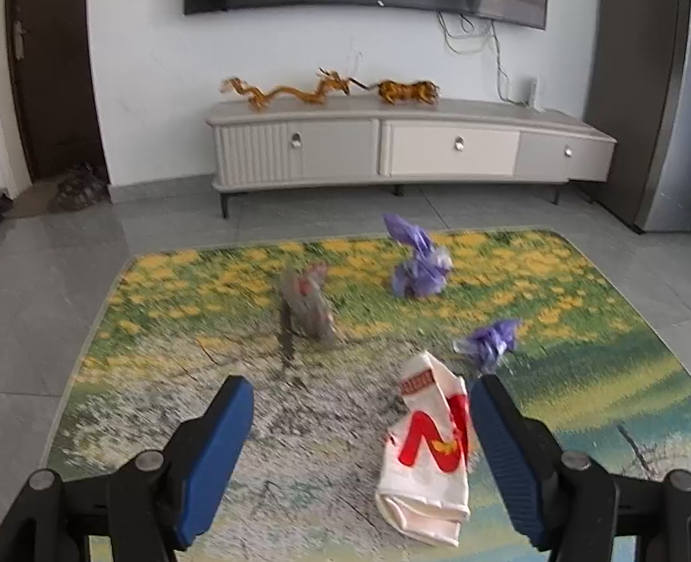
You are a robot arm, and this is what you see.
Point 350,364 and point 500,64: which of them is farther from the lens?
point 500,64
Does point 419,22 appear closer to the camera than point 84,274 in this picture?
no
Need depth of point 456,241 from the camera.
1.6 ft
